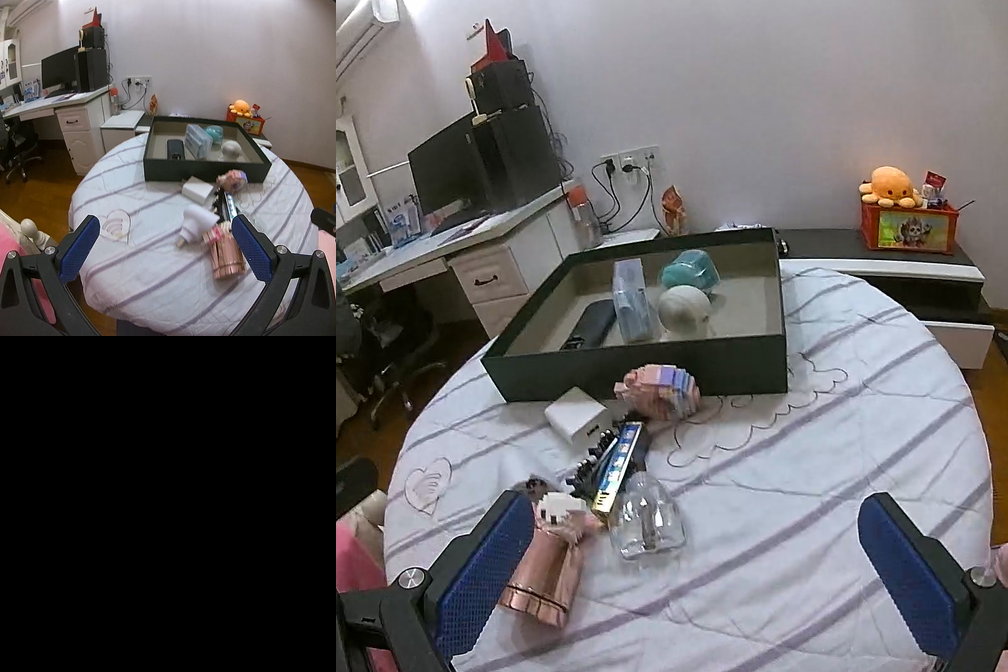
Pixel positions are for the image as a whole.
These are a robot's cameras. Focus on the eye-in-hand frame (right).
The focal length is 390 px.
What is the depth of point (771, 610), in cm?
18.2
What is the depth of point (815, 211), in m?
1.313
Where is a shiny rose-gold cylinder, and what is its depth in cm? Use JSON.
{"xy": [544, 575], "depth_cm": 18.8}
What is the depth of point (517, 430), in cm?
33.1
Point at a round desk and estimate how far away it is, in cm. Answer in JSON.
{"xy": [827, 458], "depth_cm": 24.9}
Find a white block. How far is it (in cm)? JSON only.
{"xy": [578, 420], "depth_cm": 29.9}
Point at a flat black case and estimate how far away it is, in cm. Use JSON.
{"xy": [595, 323], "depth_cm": 41.9}
